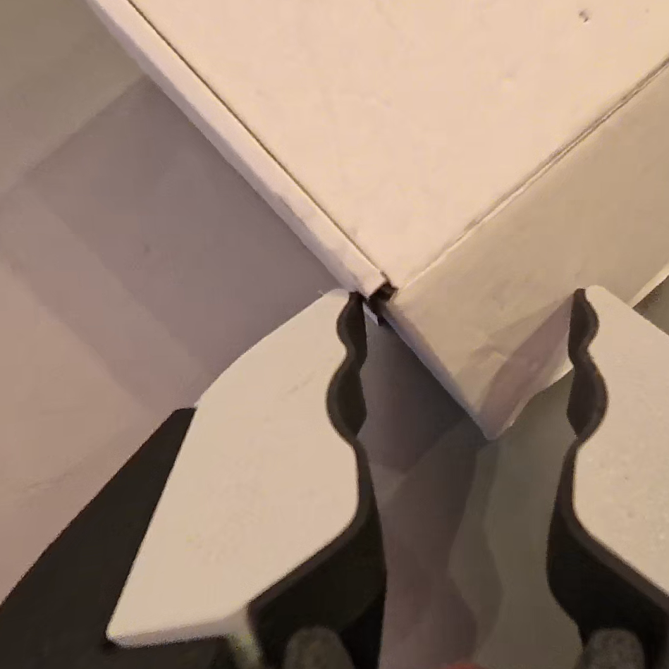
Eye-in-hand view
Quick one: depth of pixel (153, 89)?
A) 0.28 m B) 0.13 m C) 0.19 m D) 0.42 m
C
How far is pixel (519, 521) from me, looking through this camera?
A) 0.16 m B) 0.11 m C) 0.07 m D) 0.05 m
A
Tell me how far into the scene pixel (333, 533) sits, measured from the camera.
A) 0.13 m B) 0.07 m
B
